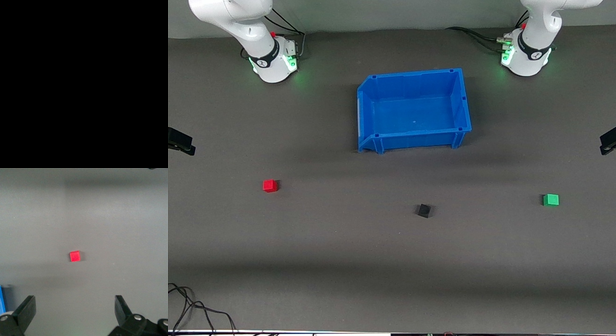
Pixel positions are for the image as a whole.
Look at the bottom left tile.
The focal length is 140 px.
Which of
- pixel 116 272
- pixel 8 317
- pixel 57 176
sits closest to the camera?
pixel 8 317

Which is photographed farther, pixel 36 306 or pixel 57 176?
pixel 36 306

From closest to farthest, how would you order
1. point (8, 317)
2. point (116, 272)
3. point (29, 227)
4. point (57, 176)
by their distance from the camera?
point (8, 317) < point (57, 176) < point (29, 227) < point (116, 272)

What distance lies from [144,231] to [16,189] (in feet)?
1.776

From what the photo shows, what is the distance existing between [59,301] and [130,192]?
55.8 cm

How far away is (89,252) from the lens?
57.9cm

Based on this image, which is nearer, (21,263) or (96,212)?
(96,212)

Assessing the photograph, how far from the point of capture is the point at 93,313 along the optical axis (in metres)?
0.638

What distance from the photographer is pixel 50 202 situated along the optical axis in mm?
538

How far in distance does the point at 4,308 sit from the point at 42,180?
1.862 ft

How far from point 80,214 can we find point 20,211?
245 mm

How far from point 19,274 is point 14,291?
0.283ft

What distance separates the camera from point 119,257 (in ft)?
1.921

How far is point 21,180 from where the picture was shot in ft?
1.709

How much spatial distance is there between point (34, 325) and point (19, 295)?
0.550 feet

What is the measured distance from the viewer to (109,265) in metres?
0.592

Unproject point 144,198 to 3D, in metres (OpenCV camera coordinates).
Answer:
(0.239, -0.211, 0.540)

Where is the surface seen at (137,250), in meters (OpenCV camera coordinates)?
(0.229, -0.008, 0.580)

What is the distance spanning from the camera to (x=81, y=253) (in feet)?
1.902

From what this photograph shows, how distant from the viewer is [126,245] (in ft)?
1.889

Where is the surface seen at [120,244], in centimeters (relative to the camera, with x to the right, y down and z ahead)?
(15.3, -3.2, 57.4)

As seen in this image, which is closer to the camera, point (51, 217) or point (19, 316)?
point (19, 316)

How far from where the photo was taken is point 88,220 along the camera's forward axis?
55.3 cm
